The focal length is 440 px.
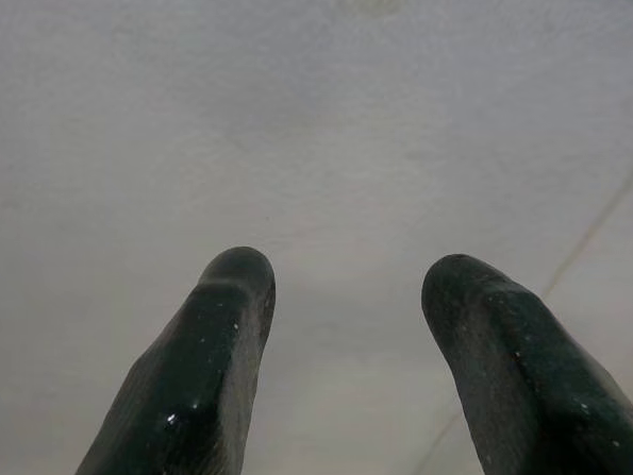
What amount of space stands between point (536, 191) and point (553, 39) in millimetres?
105

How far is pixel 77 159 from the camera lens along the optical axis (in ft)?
0.883

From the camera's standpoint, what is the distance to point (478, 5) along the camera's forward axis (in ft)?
0.734

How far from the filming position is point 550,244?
0.337 metres

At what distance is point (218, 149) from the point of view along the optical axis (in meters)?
0.267

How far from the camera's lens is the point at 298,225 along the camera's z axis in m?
0.307

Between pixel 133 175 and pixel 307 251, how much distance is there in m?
0.131

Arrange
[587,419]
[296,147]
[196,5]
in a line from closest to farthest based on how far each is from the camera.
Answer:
1. [587,419]
2. [196,5]
3. [296,147]

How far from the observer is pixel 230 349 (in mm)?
64

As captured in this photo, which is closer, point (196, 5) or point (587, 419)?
point (587, 419)

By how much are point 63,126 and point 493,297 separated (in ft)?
0.877

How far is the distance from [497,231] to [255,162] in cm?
18.7

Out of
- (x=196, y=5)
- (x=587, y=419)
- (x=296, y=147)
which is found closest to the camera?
(x=587, y=419)

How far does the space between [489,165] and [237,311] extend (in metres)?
0.259

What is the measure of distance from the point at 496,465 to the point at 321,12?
21.9 centimetres

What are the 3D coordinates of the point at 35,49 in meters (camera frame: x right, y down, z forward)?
(-0.150, -0.101, 0.227)

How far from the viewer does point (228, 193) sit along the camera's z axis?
288 millimetres

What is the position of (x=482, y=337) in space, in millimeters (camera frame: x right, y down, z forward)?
(29, 17, 74)

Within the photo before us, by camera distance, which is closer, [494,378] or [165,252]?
[494,378]

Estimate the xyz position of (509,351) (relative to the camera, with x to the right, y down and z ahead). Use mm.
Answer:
(30, 18, 66)

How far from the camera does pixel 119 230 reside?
30.4 centimetres

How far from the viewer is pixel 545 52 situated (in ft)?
0.792

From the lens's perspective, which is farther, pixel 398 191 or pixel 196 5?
pixel 398 191
